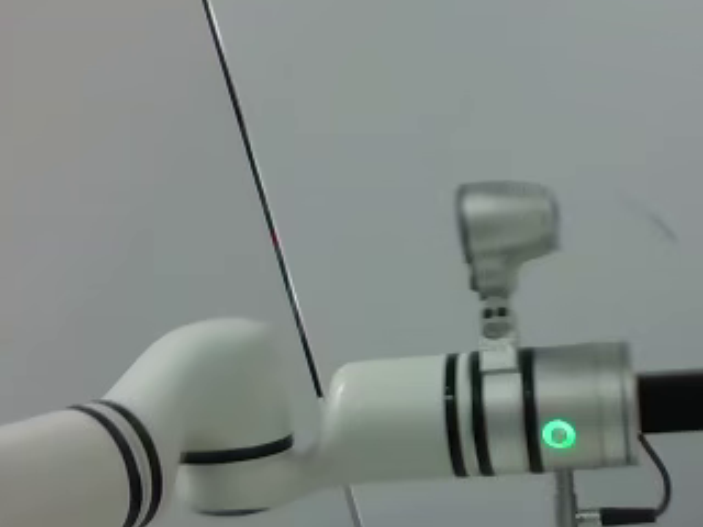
I need to know: is the point at x=260, y=359 nearer the camera than the point at x=49, y=332 is?
yes

What distance separates the point at x=354, y=23 from the camera?
81.8 cm

Would you say the point at x=306, y=117 sits under 55 cm away from the camera?
no

The point at x=299, y=194 is how far from the camera?
78.9 cm

Distance between the point at x=666, y=64 and the point at x=664, y=471 please
25.6 cm

depth of the point at x=666, y=64
83.2 cm

